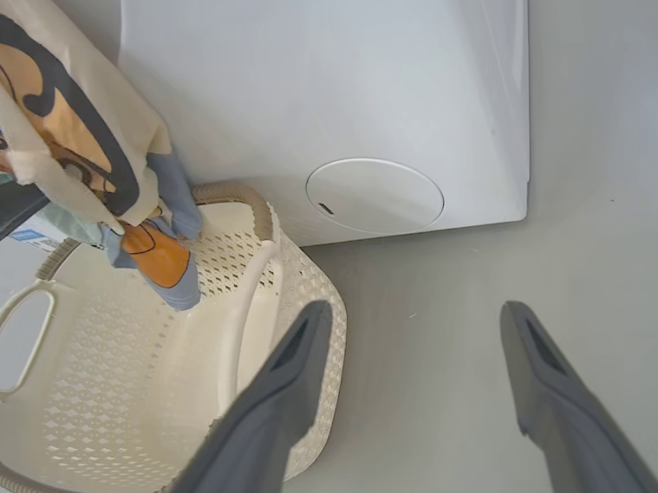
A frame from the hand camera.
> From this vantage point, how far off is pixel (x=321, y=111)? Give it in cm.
Approximately 25.3 centimetres.
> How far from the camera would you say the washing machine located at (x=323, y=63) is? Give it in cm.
Approximately 22.1 centimetres.
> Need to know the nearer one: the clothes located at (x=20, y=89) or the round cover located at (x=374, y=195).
The clothes.
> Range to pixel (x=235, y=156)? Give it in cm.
Approximately 31.3 centimetres.
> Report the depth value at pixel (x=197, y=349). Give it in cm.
Approximately 49.6 centimetres.
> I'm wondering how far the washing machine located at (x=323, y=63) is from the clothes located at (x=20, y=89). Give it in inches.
Approximately 6.0 inches.
